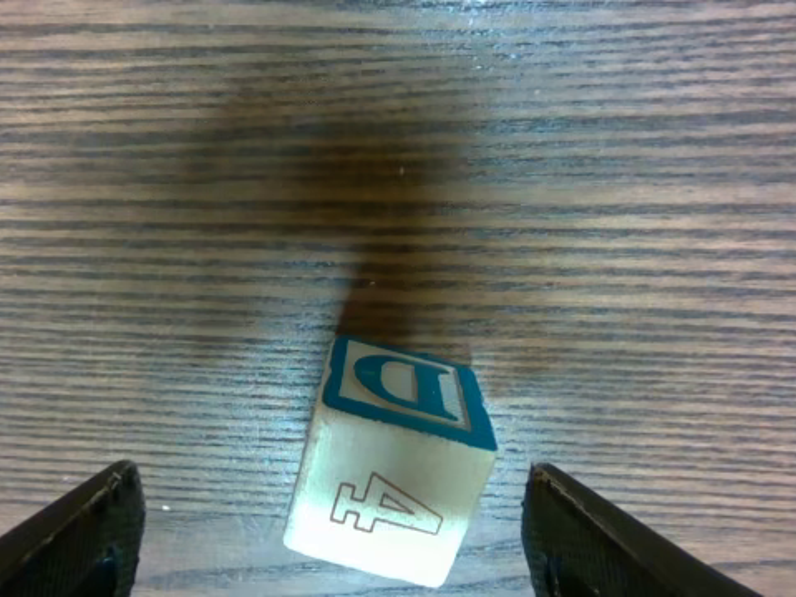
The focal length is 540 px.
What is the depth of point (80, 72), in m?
0.100
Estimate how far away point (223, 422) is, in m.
0.122
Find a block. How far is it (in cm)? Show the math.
Location: (398, 455)
Opposite edges: (308, 440), (482, 486)
Size in the image = √((482 − 308)² + (486 − 440)²) = 180 px
Real size ≈ 2.9 cm
Depth = focal length × real size / size in the image = 540 × 2.9 / 180 = 8.7 cm
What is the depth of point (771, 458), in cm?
11.3
